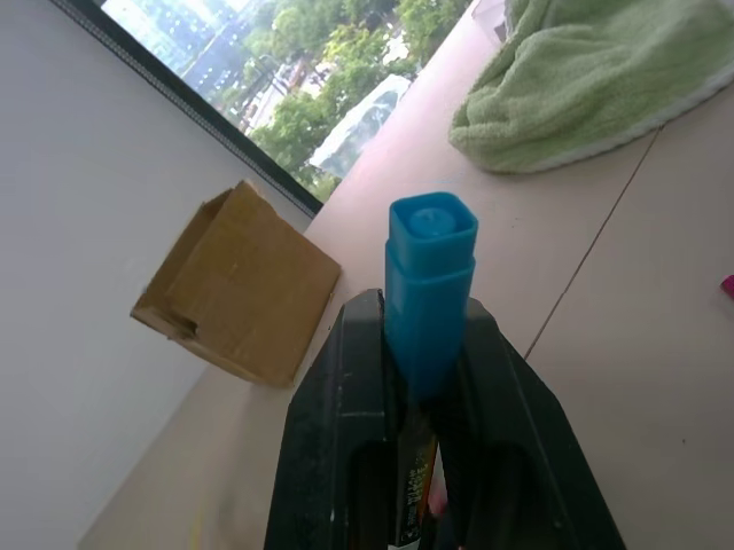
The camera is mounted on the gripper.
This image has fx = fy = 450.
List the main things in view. Cardboard box, green cloth, blue-capped object, gripper, window
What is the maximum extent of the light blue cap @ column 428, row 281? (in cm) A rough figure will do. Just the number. 3
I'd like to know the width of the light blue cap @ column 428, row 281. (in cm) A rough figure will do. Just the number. 1
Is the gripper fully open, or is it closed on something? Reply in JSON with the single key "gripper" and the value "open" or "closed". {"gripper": "closed"}
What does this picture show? A dark gripper holds an object with a blue top above a pale surface, with a cardboard box, a green cloth and a window looking out on trees beyond.
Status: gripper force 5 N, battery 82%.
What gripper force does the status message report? 5 N
